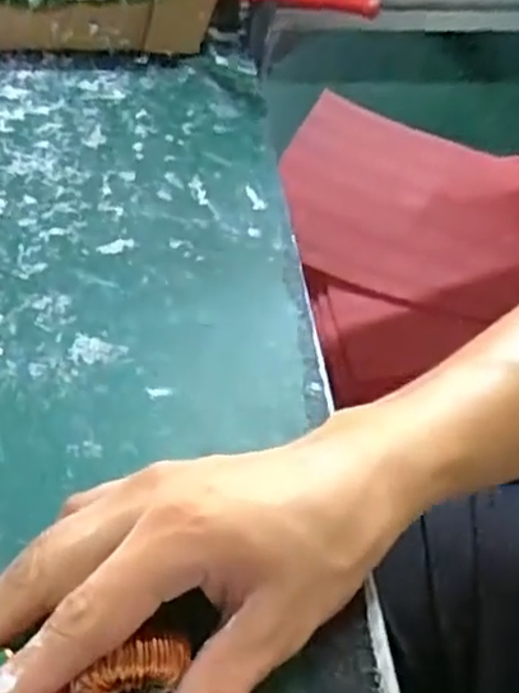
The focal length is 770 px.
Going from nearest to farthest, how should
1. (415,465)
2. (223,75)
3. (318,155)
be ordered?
(415,465) → (223,75) → (318,155)

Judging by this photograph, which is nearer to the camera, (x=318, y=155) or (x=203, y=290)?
(x=203, y=290)

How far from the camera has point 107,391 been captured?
1.059 ft

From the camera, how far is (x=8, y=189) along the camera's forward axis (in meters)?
0.38

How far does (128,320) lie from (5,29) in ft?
0.68

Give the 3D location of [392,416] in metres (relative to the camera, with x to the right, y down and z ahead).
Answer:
(0.045, 0.026, 0.282)

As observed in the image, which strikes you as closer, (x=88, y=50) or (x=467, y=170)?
(x=88, y=50)

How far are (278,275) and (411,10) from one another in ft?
1.07

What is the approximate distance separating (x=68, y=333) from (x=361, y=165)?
2.741 feet

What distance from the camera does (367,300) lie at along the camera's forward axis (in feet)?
3.27

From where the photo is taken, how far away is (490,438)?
0.29m

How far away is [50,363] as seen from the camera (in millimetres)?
325

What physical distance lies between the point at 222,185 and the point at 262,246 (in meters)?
0.04

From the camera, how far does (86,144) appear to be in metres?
0.41

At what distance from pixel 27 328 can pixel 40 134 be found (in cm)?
13.3

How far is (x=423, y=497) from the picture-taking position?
0.880ft

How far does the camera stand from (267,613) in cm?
23.1

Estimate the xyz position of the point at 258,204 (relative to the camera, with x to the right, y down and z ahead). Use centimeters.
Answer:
(-0.3, -7.0, 40.7)

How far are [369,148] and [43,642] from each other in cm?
100.5

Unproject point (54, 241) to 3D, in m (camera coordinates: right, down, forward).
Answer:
(-0.099, -0.050, 0.368)

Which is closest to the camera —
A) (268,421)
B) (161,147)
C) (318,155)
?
(268,421)

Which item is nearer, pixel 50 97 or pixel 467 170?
pixel 50 97

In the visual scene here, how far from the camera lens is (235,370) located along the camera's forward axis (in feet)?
1.13
